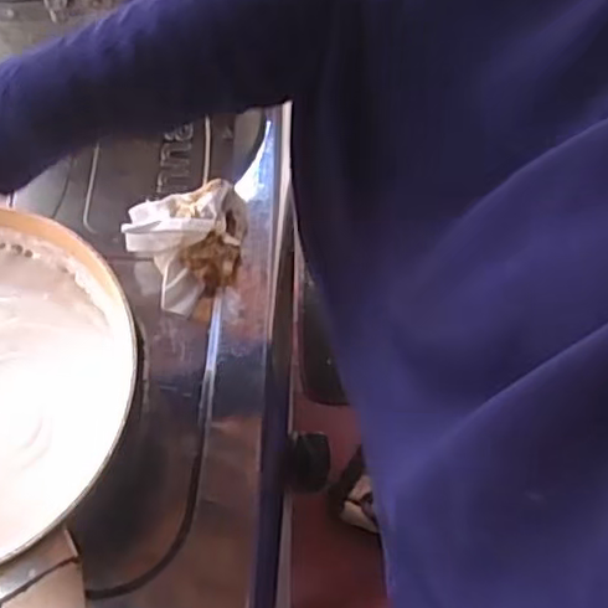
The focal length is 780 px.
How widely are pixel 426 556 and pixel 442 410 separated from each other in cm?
6.3

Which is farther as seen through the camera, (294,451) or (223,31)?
(294,451)

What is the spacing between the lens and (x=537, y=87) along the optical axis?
29.5 centimetres

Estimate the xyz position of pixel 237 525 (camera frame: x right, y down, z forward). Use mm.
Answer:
(-48, 153, 559)

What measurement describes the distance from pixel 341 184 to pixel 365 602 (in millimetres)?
947

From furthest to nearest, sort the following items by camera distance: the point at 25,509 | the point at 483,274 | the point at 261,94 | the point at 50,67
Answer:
the point at 25,509 → the point at 261,94 → the point at 50,67 → the point at 483,274

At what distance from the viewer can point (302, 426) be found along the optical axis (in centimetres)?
62.9

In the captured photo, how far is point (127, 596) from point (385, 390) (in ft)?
0.776

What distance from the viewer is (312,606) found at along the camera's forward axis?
120.2 centimetres

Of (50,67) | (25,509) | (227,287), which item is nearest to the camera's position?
(50,67)

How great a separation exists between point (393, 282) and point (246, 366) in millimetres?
209

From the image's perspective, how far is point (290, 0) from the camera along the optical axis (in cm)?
34.3

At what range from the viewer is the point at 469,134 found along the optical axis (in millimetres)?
334

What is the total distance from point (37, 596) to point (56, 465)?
0.281 feet

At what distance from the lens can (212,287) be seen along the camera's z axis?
23.46 inches

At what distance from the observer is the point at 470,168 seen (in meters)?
0.340

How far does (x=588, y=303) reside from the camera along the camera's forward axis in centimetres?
25.0

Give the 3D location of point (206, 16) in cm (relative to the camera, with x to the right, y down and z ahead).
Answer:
(-4.4, -12.9, 34.1)

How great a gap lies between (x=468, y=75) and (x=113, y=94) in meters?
0.159

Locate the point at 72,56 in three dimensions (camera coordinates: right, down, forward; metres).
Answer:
(-0.107, -0.114, 0.344)

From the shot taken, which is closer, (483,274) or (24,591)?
(483,274)

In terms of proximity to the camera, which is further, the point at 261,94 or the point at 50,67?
the point at 261,94

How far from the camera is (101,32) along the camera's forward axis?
13.70 inches
